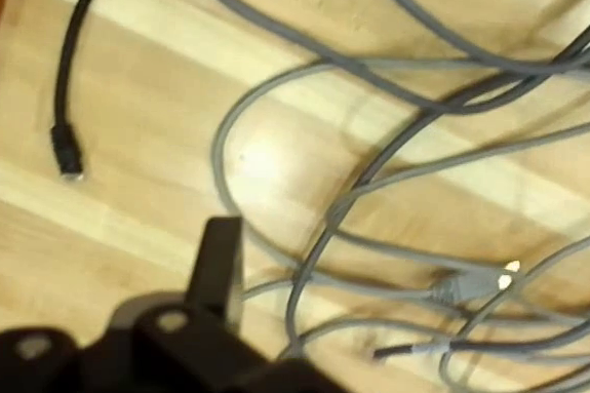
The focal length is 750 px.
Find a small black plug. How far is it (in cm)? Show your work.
Pixel: (65, 151)
Opposite edges: (60, 122), (74, 179)
Size in the image = √((74 − 60)² + (179 − 122)²) = 59 px
Actual size ≈ 3.2 cm
Depth = focal length × actual size / size in the image = 750 × 3.2 / 59 = 40.7 cm
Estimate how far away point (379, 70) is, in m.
0.385
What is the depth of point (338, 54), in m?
0.373
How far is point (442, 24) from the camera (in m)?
0.355
